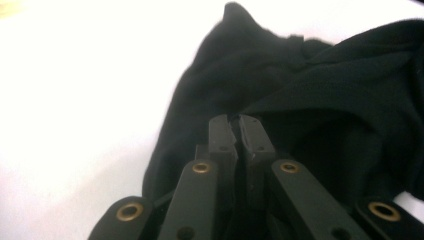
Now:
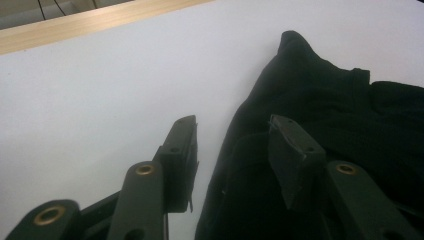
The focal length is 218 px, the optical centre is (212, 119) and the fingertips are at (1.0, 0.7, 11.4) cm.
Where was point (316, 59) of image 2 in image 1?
[256, 27]
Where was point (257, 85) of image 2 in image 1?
[200, 52]
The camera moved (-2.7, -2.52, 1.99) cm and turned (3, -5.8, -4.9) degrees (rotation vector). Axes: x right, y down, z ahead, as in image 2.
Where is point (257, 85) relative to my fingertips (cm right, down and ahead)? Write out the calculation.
Same point in image 1: (200, 52)
Lens distortion: small
Corrected for the turn = (200, 52) rotated by (-3, 5.8, 4.9) degrees = (227, 64)
Shift in x = 227 - 257 = -30 px
Pixels from centre = 227 - 212 = 15 px
Depth = (focal length · move right - pixels from centre · move ahead) / shift = (218 · (-2.7) - 15 · 1.99) / (-30) = (-588.6 - 29.85) / (-30) = -618.45 / (-30) = 20.6 cm
Right of the camera = (x - centre x) · depth / focal length = (257 - 212) · 20.6 / 218 = 4.3 cm
Down from the camera = (y - centre y) · depth / focal length = (85 - 119) · 20.6 / 218 = -3.2 cm
Offset = (right, down, depth) - fingertips = (4.3, -3.2, 20.6) - (1.0, 0.7, 11.4) = (3.3, -3.9, 9.2) cm
Between the fingers? no
